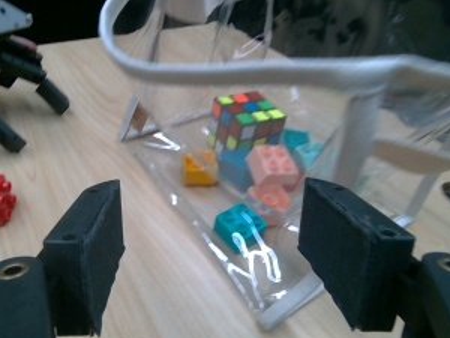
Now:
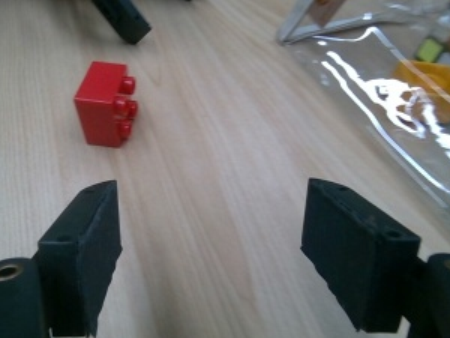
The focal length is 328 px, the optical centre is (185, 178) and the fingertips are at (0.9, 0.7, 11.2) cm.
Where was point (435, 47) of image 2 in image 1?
[213, 137]
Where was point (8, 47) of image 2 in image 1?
out of view
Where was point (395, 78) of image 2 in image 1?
[183, 159]
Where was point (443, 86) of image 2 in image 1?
[206, 163]
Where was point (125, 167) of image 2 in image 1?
[6, 239]
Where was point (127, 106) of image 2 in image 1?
[5, 199]
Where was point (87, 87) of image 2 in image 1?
out of view
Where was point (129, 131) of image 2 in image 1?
[10, 215]
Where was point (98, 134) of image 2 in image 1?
out of view
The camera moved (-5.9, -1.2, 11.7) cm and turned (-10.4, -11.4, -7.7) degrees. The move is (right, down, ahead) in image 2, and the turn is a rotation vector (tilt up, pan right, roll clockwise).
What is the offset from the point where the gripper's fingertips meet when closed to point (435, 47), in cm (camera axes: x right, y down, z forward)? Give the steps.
In image 1: (213, 137)
Lens distortion: small
With the camera's turn undone = (213, 137) rotated by (10.4, 11.4, 7.7) degrees = (293, 81)
Disparity in x = 293 - 435 = -142 px
Pixels from centre = 293 - 185 = 108 px
Depth = (focal length * move right - pixels from centre * move ahead) / disparity = (328 * (-5.9) - 108 * 11.7) / (-142) = (-1935.2 - 1263.6) / (-142) = -3198.8 / (-142) = 22.5 cm
Right of the camera ≈ 17.4 cm
Down from the camera ≈ -9.1 cm
Offset = (right, down, depth) - fingertips = (17.4, -9.1, 22.5) - (0.9, 0.7, 11.2) = (16.5, -9.8, 11.3) cm
Between the fingers? no
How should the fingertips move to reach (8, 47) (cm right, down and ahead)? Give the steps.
In image 1: out of view, so can't triangulate
Depth ≈ 23.0 cm
Right of the camera ≈ -12.6 cm
Down from the camera ≈ -9.3 cm
Offset = (right, down, depth) - fingertips = (-12.6, -9.3, 23.0) - (0.9, 0.7, 11.2) = (-13.5, -10.0, 11.8) cm
Between the fingers? no
